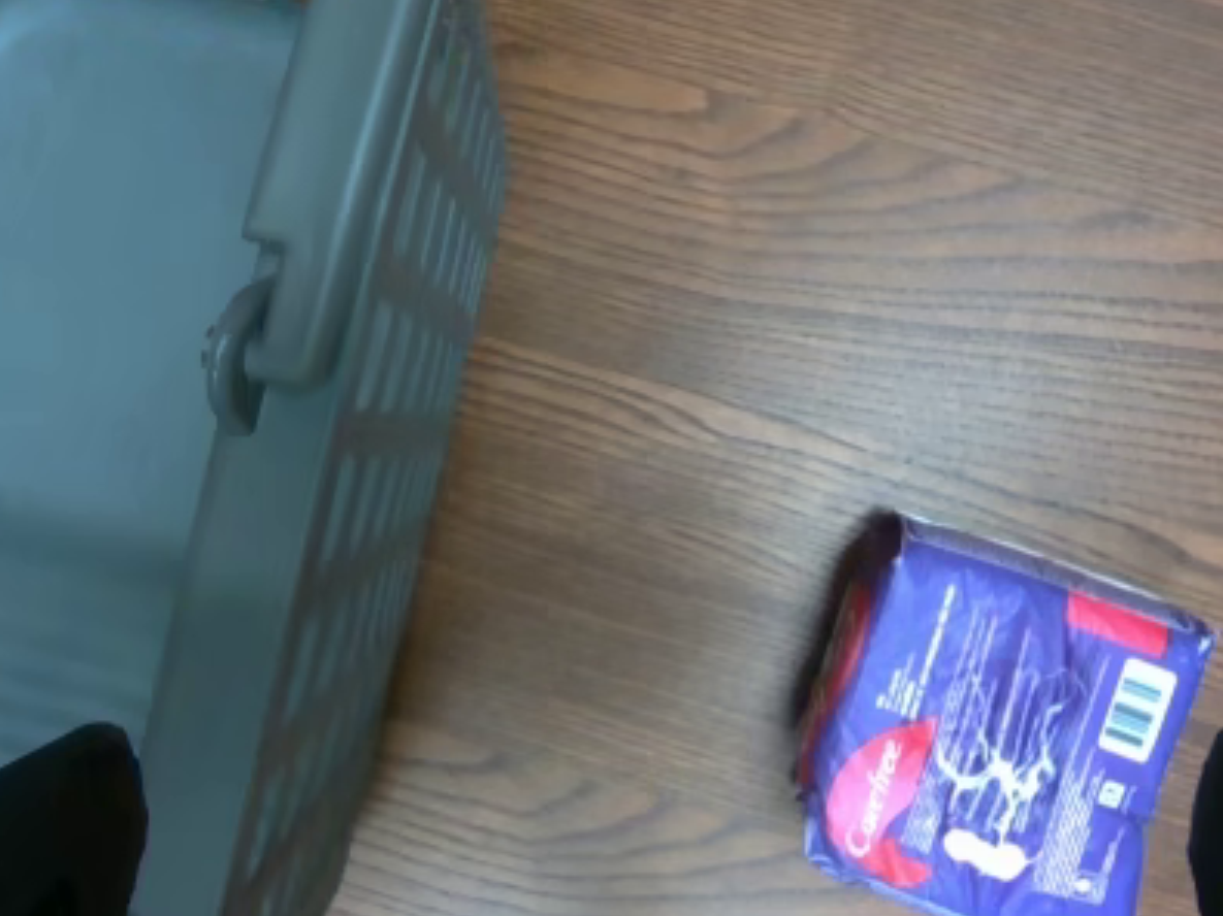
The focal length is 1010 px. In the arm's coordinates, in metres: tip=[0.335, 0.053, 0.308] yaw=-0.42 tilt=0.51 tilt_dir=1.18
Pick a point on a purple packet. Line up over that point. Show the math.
Purple packet: at (1007, 676)
Where the gripper would land: (657, 550)
Gap right in the image ≈ 0.122 m
Gap up in the image ≈ -0.038 m
Image right, in the arm's axes = (cos(yaw), sin(yaw)) = (cos(-0.42), sin(-0.42)) = (0.913, -0.408)
Image up, in the arm's axes = (-sin(yaw), cos(yaw)) = (0.408, 0.913)
Move = gap right × image right + gap up × image up = 0.122 × (0.913, -0.408) + (-0.038) × (0.408, 0.913) = (0.096, -0.084) m
New position = tip + move = (0.335, 0.053) + (0.096, -0.084) = (0.431, -0.031) m
Length of the move = √(0.096² + (-0.084)²) = 0.128 m
Lined up to begin with (within 0.02 m)? 0.128 ≥ 0.02, so no
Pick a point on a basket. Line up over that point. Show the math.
Basket: at (38, 515)
Where the gripper would land: (657, 550)
Gap right in the image ≈ -0.256 m
Gap up in the image ≈ 0.010 m
Image right, in the arm's axes = (cos(yaw), sin(yaw)) = (cos(-0.42), sin(-0.42)) = (0.913, -0.408)
Image up, in the arm's axes = (-sin(yaw), cos(yaw)) = (0.408, 0.913)
Move = gap right × image right + gap up × image up = -0.256 × (0.913, -0.408) + 0.010 × (0.408, 0.913) = (-0.230, 0.114) m
New position = tip + move = (0.335, 0.053) + (-0.230, 0.114) = (0.105, 0.167) m
Length of the move = √((-0.230)² + 0.114²) = 0.257 m
Lined up to begin with (within 0.02 m)? 0.257 ≥ 0.02, so no
